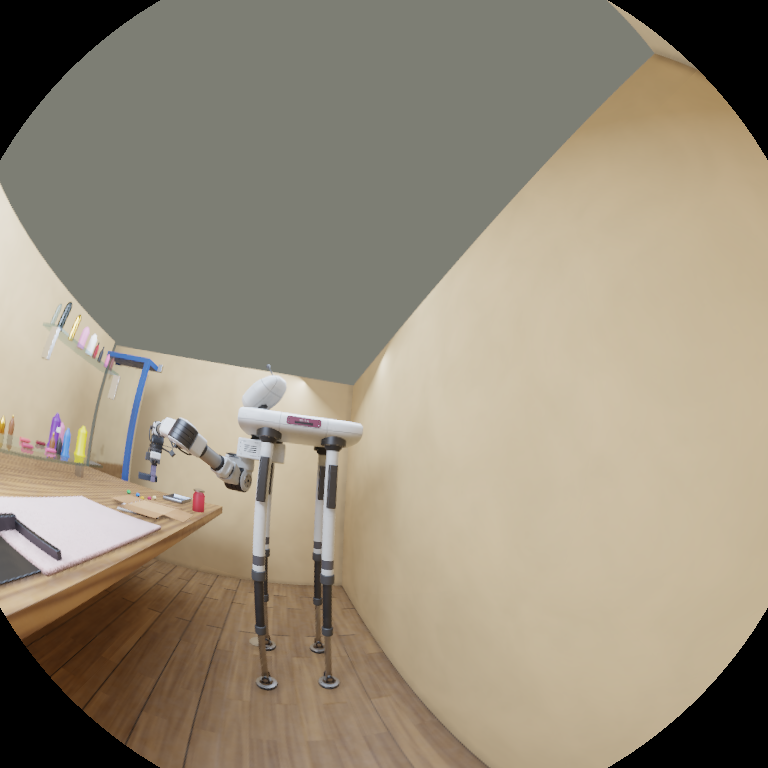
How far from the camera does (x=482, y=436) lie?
2.414 ft

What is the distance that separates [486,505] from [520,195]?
96.7cm

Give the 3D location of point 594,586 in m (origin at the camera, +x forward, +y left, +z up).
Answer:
(0.288, -0.398, -0.383)

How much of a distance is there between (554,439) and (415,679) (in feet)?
3.87

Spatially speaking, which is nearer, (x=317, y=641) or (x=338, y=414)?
(x=317, y=641)

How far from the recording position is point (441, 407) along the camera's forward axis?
0.98m

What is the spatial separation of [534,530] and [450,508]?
0.36m

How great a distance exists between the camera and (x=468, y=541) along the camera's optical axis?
679mm

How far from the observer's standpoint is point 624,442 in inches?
13.14

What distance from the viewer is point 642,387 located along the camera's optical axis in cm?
31.3

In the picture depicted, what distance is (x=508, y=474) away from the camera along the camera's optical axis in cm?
60.6

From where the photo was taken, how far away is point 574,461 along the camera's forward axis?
1.421ft

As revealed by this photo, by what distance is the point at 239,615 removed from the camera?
3.510ft

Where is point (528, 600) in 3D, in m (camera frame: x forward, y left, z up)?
(0.413, -0.336, -0.503)

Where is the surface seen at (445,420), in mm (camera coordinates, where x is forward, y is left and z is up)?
(943, -222, -132)

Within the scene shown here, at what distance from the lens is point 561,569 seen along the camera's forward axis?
1.229ft

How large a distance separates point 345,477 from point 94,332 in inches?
106.20

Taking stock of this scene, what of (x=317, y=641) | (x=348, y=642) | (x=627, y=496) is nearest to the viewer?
(x=627, y=496)

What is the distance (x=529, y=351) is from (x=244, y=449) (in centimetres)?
104.4

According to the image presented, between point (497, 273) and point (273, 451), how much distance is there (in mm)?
1048

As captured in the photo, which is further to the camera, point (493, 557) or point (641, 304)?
point (493, 557)

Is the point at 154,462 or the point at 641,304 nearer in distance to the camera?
the point at 641,304

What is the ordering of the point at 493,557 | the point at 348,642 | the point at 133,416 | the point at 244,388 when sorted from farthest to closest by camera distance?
the point at 244,388 → the point at 133,416 → the point at 348,642 → the point at 493,557
